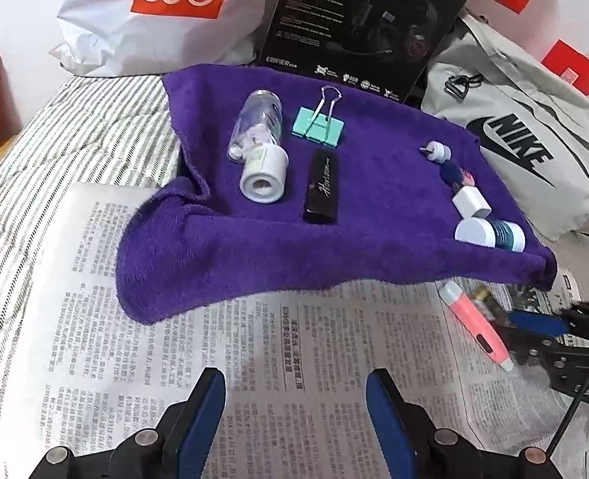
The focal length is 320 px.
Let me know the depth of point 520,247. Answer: About 24.6 cm.
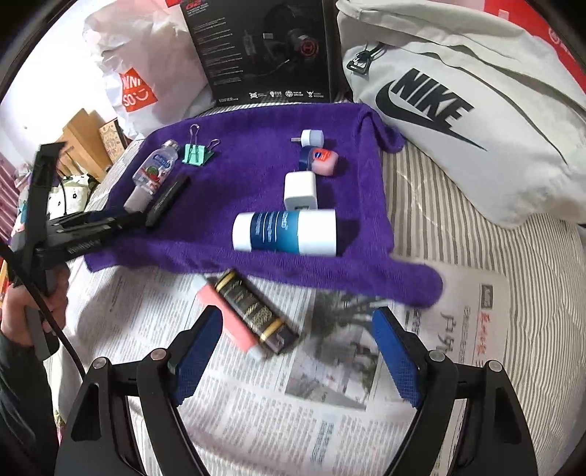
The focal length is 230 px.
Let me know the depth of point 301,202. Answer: About 18.2 cm.
